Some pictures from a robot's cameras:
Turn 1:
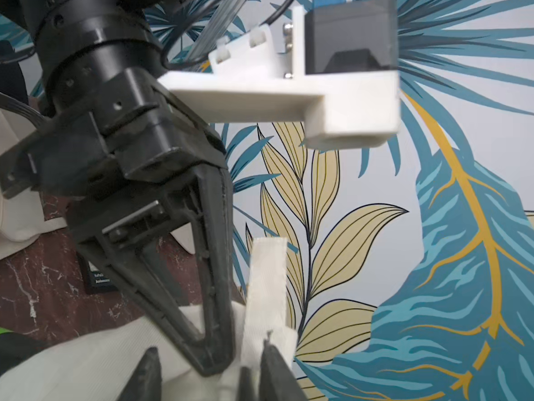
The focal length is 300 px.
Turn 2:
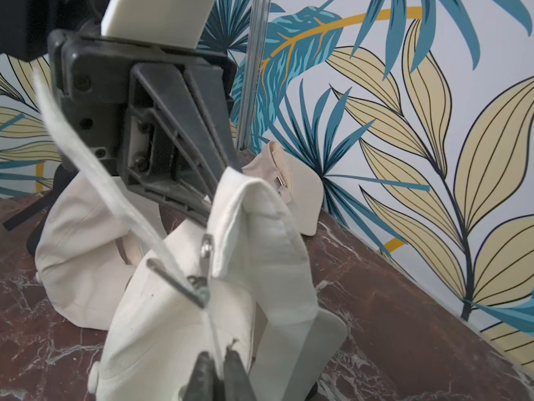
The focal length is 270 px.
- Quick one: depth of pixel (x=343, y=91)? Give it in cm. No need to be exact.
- 62cm from the camera.
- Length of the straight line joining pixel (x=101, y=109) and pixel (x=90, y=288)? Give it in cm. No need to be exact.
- roughly 33cm
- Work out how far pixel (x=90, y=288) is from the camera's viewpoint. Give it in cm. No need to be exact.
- Depth: 36cm.
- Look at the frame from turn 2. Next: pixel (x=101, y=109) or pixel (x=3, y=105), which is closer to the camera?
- Pretty sure it's pixel (x=101, y=109).
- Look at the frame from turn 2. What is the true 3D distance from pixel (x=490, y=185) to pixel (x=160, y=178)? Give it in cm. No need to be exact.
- The distance is about 51cm.
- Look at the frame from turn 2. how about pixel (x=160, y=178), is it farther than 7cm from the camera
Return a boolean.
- True
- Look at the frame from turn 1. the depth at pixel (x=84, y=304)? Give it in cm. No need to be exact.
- Roughly 37cm.
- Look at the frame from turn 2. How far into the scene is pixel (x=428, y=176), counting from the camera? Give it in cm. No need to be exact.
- Roughly 54cm from the viewpoint.
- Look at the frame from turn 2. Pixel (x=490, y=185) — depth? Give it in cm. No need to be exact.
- Its depth is about 48cm.
